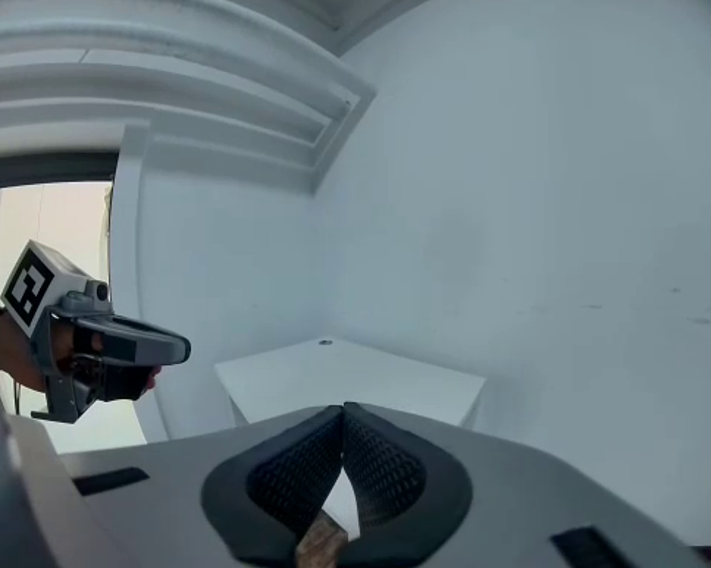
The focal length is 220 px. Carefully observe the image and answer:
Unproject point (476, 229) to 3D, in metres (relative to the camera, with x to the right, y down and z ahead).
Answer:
(0.421, -0.191, 0.713)

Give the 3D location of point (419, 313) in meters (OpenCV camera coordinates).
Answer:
(0.260, 0.118, 0.879)

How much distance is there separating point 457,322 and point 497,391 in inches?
11.47

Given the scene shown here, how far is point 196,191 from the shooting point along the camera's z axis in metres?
0.859

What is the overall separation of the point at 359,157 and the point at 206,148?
763 millimetres

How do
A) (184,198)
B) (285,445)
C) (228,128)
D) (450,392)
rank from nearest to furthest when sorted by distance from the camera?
(285,445) → (450,392) → (184,198) → (228,128)

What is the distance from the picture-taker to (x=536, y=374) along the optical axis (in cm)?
58.0

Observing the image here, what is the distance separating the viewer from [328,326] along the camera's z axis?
1.261 meters

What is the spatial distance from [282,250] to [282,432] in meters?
1.194

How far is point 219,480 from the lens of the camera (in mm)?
39

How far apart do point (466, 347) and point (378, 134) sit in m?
1.015

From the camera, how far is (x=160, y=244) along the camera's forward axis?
762 mm

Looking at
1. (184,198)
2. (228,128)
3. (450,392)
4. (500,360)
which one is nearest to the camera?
(450,392)

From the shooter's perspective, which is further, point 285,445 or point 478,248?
point 478,248

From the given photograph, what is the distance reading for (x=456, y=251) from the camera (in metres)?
0.768

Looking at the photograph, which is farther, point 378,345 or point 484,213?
point 378,345

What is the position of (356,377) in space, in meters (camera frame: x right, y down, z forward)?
(0.003, 0.313, 0.701)

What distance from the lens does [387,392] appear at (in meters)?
0.609

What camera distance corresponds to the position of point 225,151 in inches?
36.88

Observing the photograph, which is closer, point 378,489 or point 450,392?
point 378,489

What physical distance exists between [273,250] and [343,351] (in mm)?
646

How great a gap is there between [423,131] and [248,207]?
2.929 feet

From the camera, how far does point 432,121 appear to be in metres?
0.775
